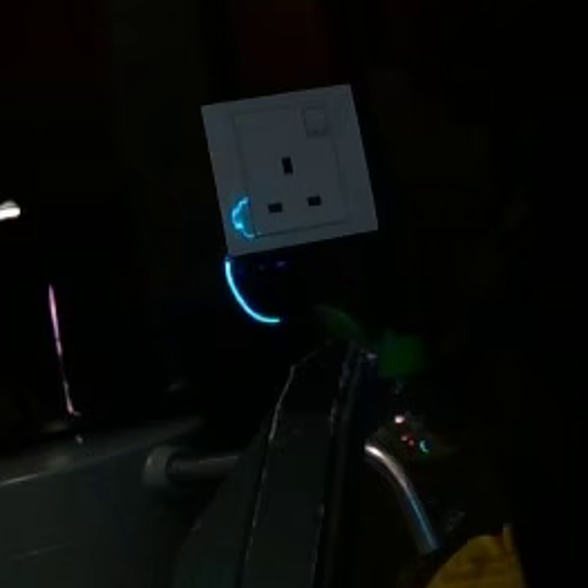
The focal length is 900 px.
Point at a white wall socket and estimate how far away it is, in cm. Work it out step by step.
Position in the image: (289, 157)
Edge pixels: (214, 182), (364, 154)
Size in the image = √((364 - 214)² + (182 - 154)²) = 153 px
Real size ≈ 8.4 cm
Depth = focal length · real size / size in the image = 900 · 8.4 / 153 = 49.4 cm
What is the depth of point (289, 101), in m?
0.502
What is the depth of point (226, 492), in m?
0.080
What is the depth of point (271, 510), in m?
0.075
